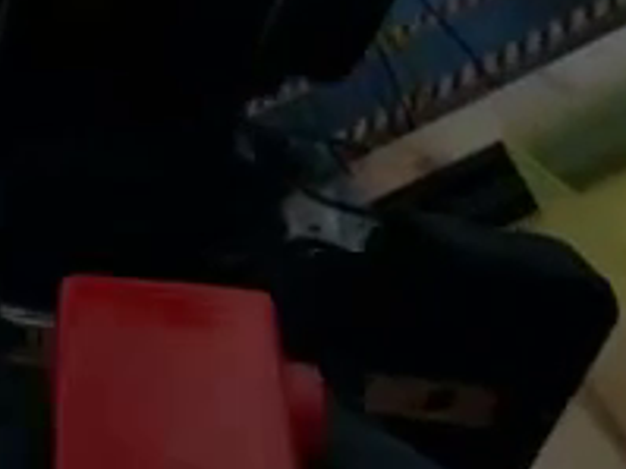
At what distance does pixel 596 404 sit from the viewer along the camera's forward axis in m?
0.550

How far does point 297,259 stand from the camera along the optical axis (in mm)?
162

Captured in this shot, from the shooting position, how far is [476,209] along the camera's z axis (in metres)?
0.715

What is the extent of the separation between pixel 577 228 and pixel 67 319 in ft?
1.867

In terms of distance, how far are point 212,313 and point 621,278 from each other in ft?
1.762

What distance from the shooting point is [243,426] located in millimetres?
85

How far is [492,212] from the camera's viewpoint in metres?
0.709

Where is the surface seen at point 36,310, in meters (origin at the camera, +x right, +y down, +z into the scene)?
(-0.039, 0.011, 0.140)

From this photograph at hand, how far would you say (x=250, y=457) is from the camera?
8.3cm

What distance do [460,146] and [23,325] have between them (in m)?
0.695

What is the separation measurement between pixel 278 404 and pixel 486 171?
67.1 centimetres

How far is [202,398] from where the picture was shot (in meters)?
0.085

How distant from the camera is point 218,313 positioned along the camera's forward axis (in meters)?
0.092

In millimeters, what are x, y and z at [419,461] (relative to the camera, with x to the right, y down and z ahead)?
(8, 19, 89)

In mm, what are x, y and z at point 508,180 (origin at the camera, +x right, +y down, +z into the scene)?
(123, -35, 725)

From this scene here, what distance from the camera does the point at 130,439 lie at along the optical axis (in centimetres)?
8.1
